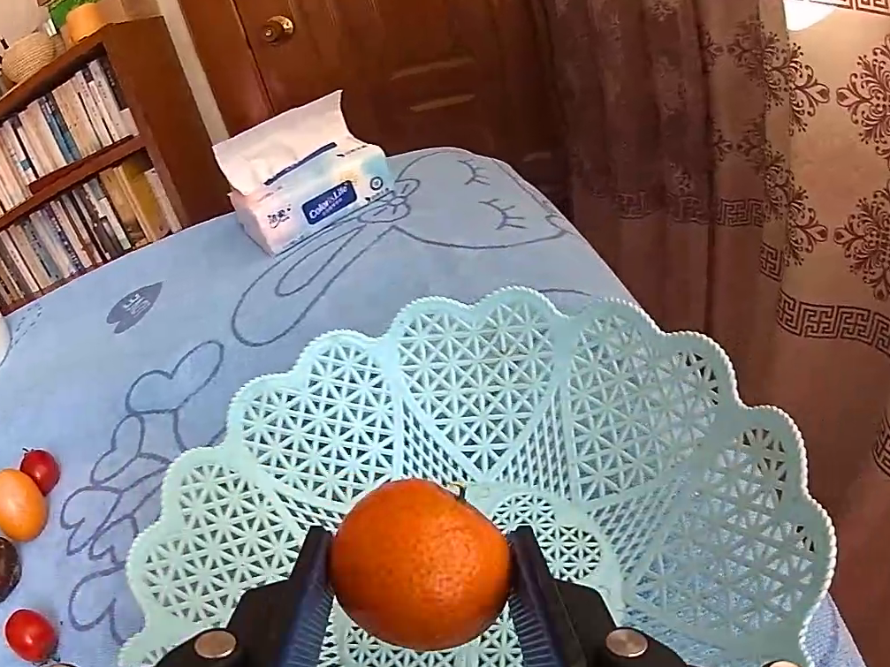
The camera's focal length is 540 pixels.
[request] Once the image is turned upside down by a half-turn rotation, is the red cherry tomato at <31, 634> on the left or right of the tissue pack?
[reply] right
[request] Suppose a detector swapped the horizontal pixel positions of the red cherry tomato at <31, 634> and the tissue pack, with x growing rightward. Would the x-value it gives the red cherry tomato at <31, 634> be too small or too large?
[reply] too large
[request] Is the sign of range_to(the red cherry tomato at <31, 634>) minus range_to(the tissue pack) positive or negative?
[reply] negative
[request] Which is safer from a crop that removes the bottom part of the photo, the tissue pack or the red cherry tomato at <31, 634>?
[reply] the tissue pack
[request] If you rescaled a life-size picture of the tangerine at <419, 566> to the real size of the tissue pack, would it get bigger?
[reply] yes
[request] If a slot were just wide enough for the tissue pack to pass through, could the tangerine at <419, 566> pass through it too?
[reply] yes
